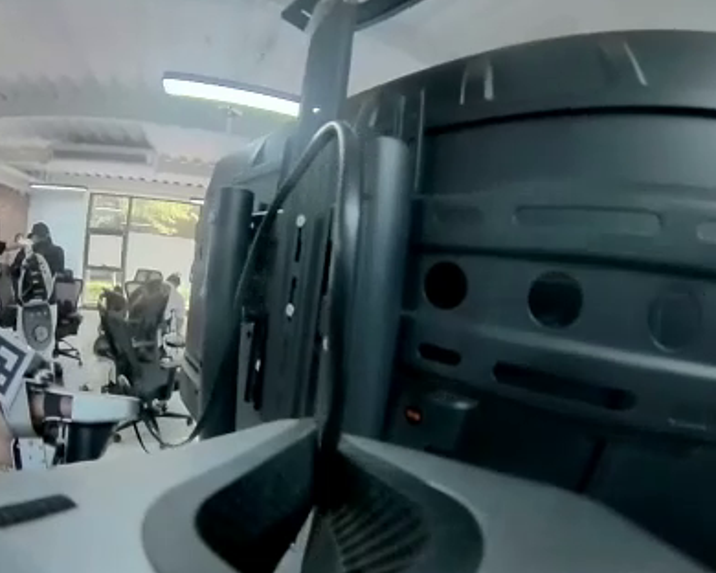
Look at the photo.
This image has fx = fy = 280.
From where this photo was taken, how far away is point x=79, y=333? 2.911 m
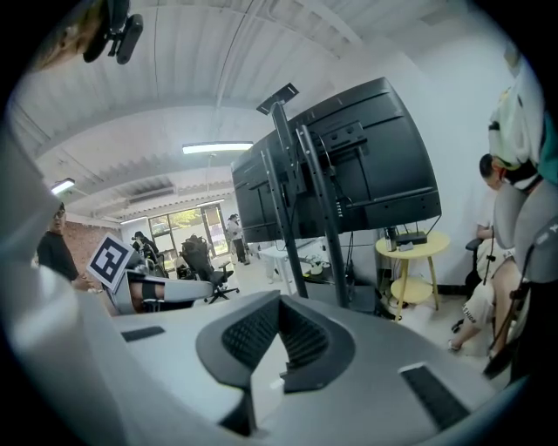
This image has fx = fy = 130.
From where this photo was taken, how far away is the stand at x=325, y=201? 0.492 m
